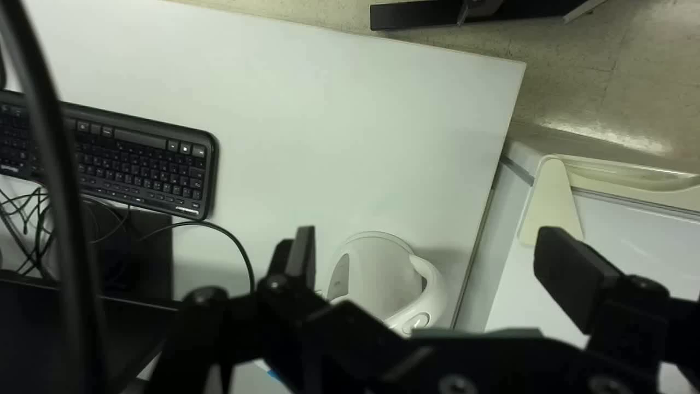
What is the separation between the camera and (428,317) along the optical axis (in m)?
0.503

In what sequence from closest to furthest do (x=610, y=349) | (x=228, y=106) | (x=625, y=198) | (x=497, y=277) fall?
(x=610, y=349) < (x=625, y=198) < (x=497, y=277) < (x=228, y=106)

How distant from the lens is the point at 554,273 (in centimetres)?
14.8

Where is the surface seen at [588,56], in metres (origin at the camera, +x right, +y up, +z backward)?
(0.783, 0.472, -1.326)

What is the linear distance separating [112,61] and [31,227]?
35.9cm

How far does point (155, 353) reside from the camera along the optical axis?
543mm

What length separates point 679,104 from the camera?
4.324 feet

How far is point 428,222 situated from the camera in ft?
2.284

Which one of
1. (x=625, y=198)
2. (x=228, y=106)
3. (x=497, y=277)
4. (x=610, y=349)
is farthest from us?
(x=228, y=106)

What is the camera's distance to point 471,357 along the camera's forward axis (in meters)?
0.089

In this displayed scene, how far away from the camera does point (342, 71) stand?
0.641 meters

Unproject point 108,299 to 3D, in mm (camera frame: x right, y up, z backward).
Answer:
(-390, -161, -644)

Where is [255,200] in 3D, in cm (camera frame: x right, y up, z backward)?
(-17.3, -0.2, -72.4)

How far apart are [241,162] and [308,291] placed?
0.631 m

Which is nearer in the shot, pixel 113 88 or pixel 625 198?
pixel 625 198

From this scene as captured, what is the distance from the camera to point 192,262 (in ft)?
2.587

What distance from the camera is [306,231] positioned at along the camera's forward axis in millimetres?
144

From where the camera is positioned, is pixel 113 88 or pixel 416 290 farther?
pixel 113 88

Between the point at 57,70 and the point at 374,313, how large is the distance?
0.691 meters

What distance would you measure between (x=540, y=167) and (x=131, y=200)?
67.2cm

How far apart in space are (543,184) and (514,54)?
3.347 ft

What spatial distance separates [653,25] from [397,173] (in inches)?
46.41

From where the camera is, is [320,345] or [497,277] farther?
[497,277]
